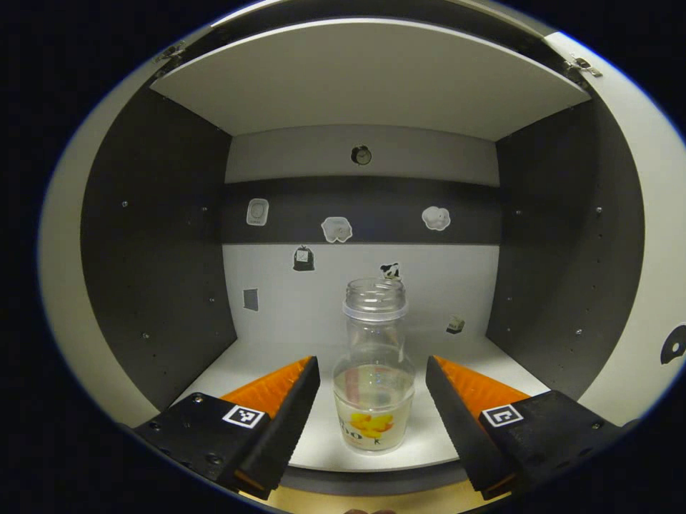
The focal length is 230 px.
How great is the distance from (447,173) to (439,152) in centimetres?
4.3

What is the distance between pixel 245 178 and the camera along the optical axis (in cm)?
34.6

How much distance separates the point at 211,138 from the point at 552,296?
22.08 inches

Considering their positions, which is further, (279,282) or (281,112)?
(279,282)

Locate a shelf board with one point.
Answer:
(367,78)

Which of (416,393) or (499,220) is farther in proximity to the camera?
(499,220)

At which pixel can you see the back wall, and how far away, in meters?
(339, 228), 0.351 meters

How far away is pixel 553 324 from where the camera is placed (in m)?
0.183

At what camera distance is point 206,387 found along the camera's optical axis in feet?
0.756

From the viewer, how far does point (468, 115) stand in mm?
240

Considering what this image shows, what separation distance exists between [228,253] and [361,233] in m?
0.235

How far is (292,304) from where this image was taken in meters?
0.380

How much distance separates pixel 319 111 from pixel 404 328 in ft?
1.411

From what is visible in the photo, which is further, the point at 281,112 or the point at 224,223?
the point at 224,223

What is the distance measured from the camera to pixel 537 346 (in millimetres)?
206

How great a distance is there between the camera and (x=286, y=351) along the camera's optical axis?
0.366m

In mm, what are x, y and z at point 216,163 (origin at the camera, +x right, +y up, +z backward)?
(-220, 178, -315)

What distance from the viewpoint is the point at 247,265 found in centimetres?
37.2

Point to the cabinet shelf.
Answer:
(260, 358)

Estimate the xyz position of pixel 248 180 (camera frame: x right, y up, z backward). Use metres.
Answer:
(-0.165, 0.146, -0.346)
